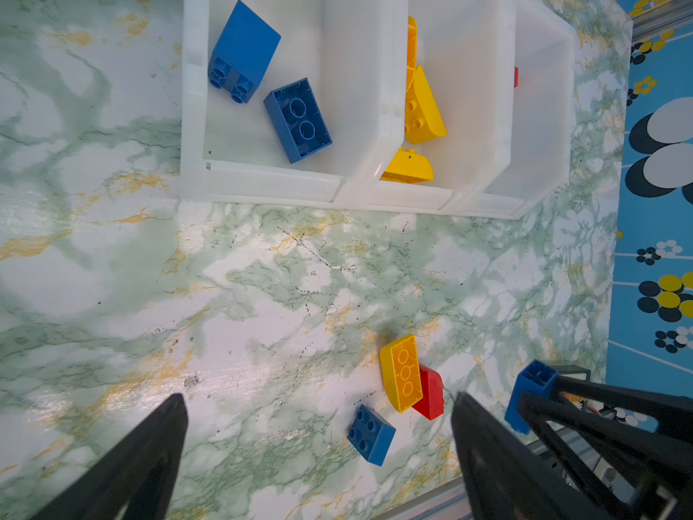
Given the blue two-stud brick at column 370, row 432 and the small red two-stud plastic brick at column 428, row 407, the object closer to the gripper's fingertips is the blue two-stud brick.
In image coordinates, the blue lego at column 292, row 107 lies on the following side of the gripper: left.
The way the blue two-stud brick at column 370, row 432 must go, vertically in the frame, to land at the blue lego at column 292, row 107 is up.
